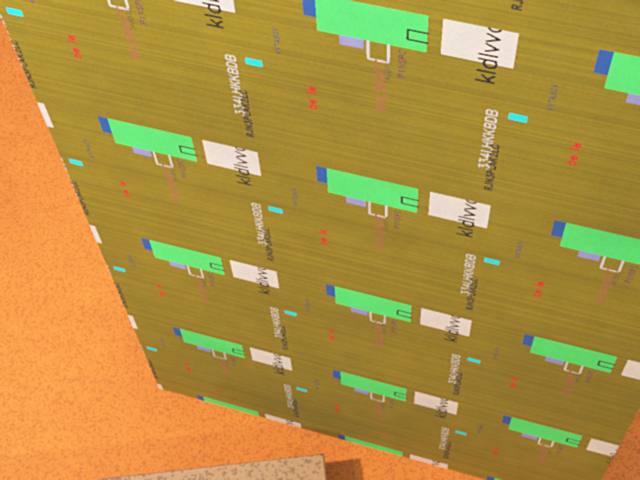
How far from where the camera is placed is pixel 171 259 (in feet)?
1.247

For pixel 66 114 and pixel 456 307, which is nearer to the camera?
pixel 66 114

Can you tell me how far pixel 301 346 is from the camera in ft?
1.341

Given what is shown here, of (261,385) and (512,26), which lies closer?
(512,26)

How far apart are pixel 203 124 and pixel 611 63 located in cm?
12.0

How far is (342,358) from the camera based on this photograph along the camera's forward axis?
16.00 inches

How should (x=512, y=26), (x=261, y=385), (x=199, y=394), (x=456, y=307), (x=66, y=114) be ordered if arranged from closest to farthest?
(x=512, y=26) < (x=66, y=114) < (x=456, y=307) < (x=261, y=385) < (x=199, y=394)

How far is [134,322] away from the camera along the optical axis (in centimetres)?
44.0

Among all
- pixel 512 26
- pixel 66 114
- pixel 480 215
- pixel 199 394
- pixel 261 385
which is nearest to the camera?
pixel 512 26

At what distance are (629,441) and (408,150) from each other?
251 mm

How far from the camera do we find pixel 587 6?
22.1 centimetres

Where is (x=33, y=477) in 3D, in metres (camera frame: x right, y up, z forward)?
(-0.130, -0.107, 0.478)

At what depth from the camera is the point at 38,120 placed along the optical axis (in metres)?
0.588

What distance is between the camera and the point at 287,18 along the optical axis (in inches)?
9.97

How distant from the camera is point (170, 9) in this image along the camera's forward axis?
264 millimetres

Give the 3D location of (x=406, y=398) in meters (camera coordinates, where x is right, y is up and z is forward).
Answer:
(0.034, -0.063, 0.419)

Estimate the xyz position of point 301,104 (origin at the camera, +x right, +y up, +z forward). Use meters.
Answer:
(-0.005, 0.036, 0.280)

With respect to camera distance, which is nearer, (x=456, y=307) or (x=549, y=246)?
(x=549, y=246)

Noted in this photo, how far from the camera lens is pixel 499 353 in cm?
36.3

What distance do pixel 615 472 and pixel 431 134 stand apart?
10.01 inches

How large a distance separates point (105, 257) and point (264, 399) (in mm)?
111

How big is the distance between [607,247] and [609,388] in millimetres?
86

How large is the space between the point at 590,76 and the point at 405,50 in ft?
0.142
